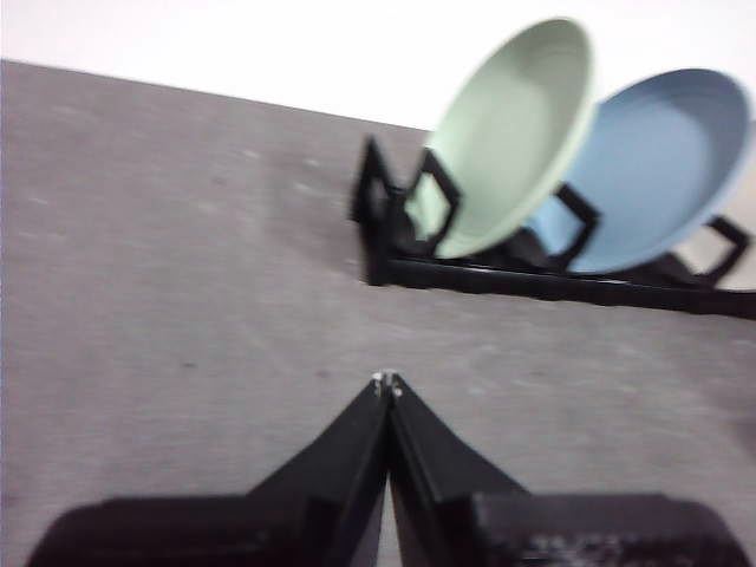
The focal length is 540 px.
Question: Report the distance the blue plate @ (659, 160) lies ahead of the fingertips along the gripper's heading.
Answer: About 37.0 centimeters.

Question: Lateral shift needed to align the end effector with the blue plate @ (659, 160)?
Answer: Right 24.1 centimeters.

